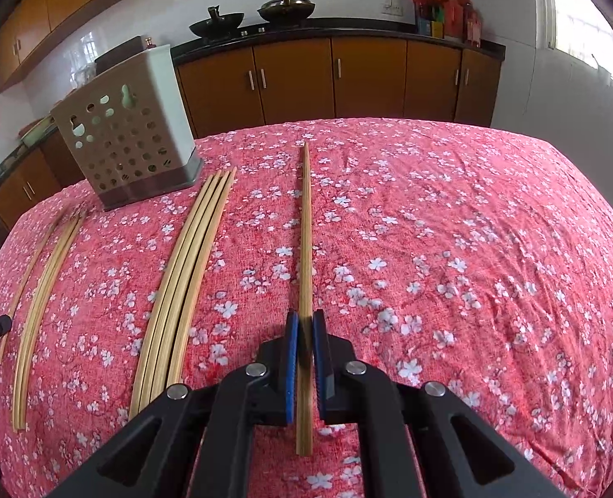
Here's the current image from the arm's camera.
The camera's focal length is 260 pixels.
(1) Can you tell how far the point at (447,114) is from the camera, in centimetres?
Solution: 125.0cm
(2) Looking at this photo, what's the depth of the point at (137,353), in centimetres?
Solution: 11.9cm
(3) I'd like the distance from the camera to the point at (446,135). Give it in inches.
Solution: 11.1in
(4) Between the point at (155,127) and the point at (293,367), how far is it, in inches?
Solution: 8.5in
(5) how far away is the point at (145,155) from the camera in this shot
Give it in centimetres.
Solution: 19.4cm
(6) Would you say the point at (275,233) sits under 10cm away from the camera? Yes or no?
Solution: No
